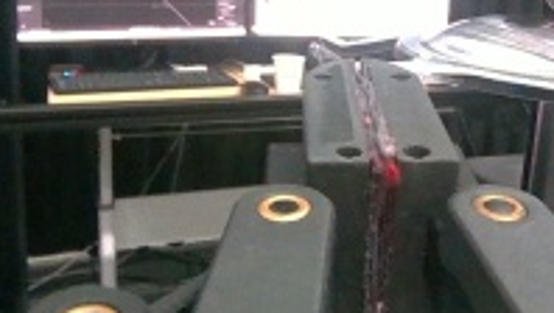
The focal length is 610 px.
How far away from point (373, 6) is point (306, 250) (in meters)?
1.675

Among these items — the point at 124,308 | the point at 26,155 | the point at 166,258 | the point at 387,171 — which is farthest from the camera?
the point at 166,258

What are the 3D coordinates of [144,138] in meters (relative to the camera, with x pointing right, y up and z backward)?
(-0.401, 0.058, -1.869)

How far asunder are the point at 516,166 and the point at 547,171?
1886 millimetres

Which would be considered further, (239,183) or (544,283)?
(239,183)

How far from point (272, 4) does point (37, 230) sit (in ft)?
3.477

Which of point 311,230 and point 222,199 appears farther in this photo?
point 222,199

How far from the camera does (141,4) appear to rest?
148.8cm

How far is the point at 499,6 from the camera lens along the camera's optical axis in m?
2.333

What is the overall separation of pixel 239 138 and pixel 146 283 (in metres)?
0.539

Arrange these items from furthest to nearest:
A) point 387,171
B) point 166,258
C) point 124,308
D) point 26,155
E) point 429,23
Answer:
point 166,258 → point 26,155 → point 429,23 → point 387,171 → point 124,308

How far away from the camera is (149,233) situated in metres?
1.686

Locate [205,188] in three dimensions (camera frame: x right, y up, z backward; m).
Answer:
(-0.223, -0.098, -1.954)

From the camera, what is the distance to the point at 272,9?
63.31 inches

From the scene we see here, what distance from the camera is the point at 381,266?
8.8cm

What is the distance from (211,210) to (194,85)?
0.462 meters

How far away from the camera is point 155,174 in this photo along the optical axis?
6.220ft

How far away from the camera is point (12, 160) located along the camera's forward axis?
1493mm

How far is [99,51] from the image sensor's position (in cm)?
158.2

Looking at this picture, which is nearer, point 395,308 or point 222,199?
point 395,308

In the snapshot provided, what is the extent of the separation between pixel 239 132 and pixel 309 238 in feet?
6.097

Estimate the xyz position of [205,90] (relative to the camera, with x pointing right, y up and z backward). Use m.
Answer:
(-0.159, 0.150, -1.371)

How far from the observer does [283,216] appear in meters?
0.074
